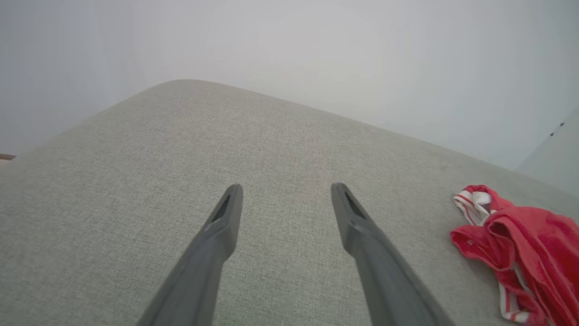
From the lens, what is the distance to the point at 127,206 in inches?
7.83

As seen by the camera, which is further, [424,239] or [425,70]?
[425,70]

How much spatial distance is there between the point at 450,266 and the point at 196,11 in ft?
2.313

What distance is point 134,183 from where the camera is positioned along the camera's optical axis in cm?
22.1

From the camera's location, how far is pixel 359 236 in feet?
0.248

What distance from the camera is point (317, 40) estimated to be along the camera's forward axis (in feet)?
1.842

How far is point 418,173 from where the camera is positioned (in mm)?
336

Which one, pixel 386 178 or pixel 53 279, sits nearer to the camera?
pixel 53 279

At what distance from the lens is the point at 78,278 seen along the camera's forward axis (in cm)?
14.9

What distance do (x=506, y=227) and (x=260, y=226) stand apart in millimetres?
228

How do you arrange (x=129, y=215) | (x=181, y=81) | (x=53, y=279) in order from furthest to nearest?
(x=181, y=81) > (x=129, y=215) > (x=53, y=279)

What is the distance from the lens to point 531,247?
18.6 cm

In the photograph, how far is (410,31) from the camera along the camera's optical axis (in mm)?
526

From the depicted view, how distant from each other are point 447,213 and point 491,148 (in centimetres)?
58.5

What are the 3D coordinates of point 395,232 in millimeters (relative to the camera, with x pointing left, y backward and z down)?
(-115, -236, 82)

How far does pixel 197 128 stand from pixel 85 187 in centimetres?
14.4

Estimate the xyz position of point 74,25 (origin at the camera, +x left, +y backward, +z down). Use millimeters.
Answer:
(590, -584, -361)

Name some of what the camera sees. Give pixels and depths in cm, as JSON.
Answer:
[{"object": "garment", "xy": [533, 244], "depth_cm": 18.8}]
